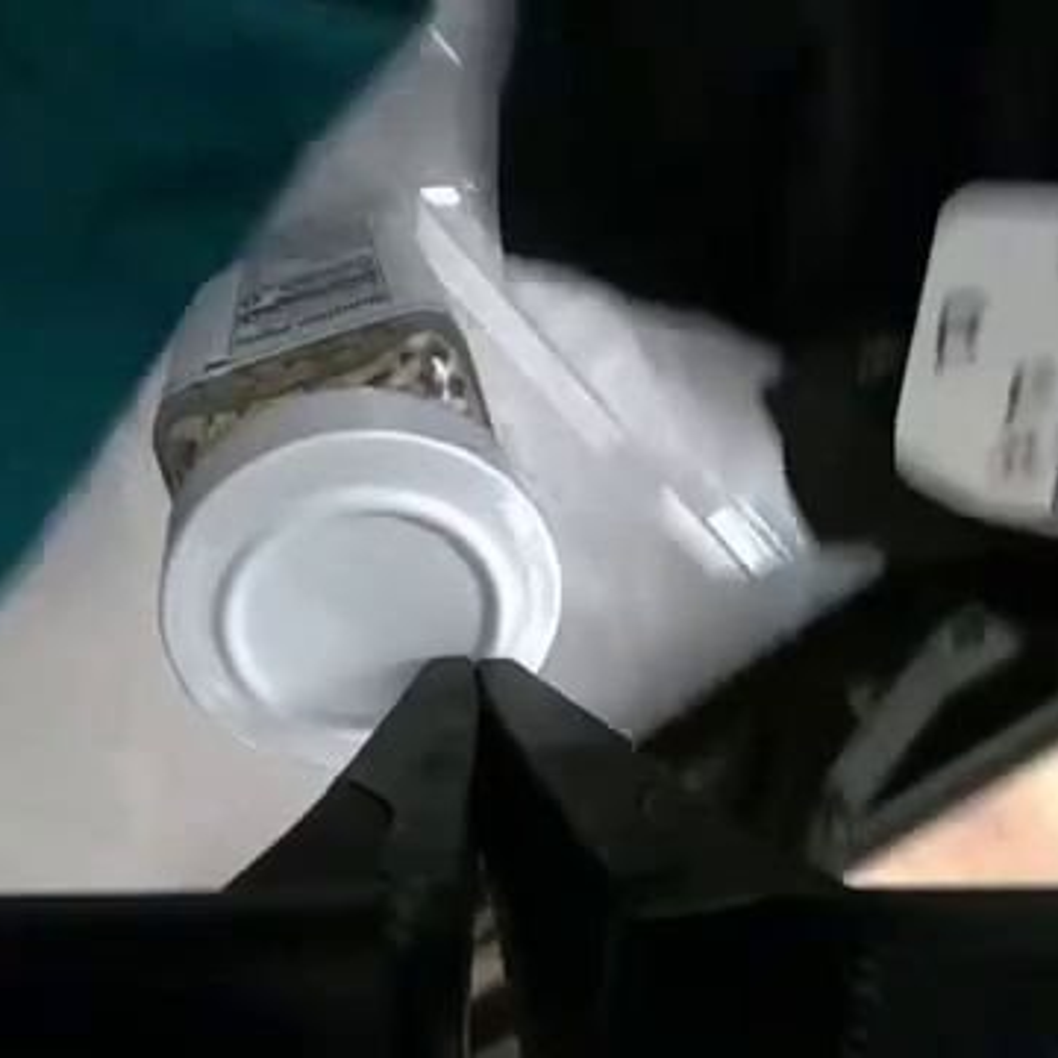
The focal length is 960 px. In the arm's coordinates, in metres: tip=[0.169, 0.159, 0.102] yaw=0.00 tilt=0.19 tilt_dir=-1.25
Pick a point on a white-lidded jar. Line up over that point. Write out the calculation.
White-lidded jar: at (362, 548)
Going straight down, the gripper lands at: (409, 355)
Gap right in the picture ≈ -0.013 m
Gap up in the picture ≈ 0.018 m (measured parallel to the ground, though from here the point appears below the landing spot)
Picture right, in the arm's axes = (cos(yaw), sin(yaw)) = (cos(0.00), sin(0.00)) = (1.000, 0.000)
Picture up, in the arm's axes = (-sin(yaw), cos(yaw)) = (0.000, 1.000)
Move = gap right · picture right + gap up · picture up = -0.013 · (1.000, 0.000) + 0.018 · (0.000, 1.000) = (-0.013, 0.018) m
Goal = tip + move = (0.169, 0.159) + (-0.013, 0.018) = (0.156, 0.177) m
Distance to move = √((-0.013)² + 0.018²) = 0.022 m
Already lined up (within 0.02 m)? 0.022 ≥ 0.02, so no
